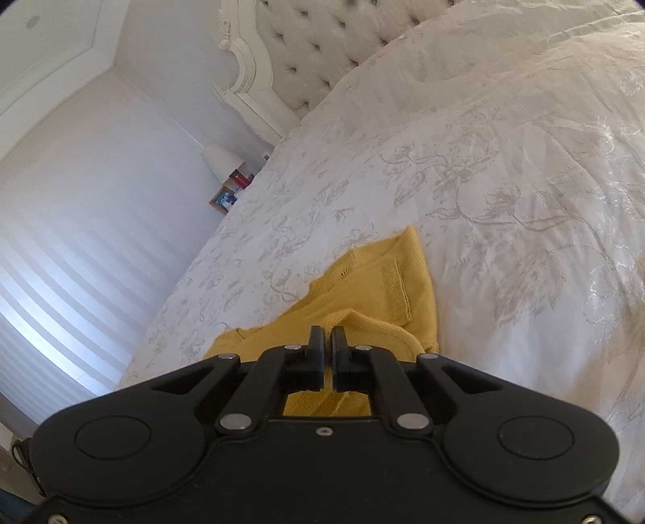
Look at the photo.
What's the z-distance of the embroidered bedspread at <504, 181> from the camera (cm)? 24.0 cm
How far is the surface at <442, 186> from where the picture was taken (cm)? 31.5 cm
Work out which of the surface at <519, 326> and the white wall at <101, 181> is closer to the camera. The surface at <519, 326>
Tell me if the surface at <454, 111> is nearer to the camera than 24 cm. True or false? False
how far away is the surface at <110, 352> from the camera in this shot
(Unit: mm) 1207 mm
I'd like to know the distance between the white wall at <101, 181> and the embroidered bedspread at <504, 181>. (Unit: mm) 1808 mm
